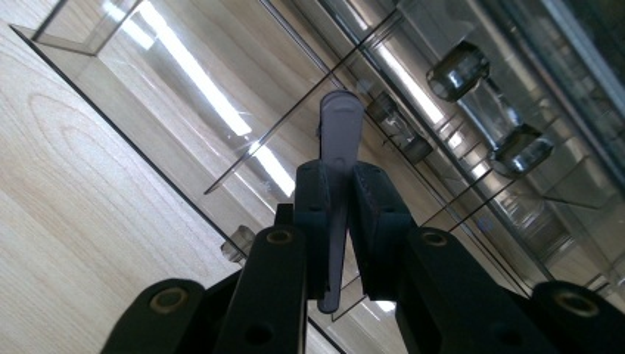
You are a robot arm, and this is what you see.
Operator: Compute the depth of the box dividers at pixel [295, 111] in camera coordinates. Roughly is fine.
Robot: 16 cm
Operator: What's the spatial distance between the spot at [112, 134] and the box dividers at pixel [295, 111]? Roughly is fine.
Robot: 9 cm
Operator: How far back from the lens is the spot at [112, 134]? Roughly is fine.
Robot: 16 cm
Operator: Could you estimate how far the spot at [84, 39] is from the camera? Roughly is fine.
Robot: 15 cm
Operator: please estimate depth for the spot at [507, 199]
Roughly is fine.
Robot: 17 cm
Operator: The spot at [59, 303] — depth? Roughly is fine.
Robot: 17 cm
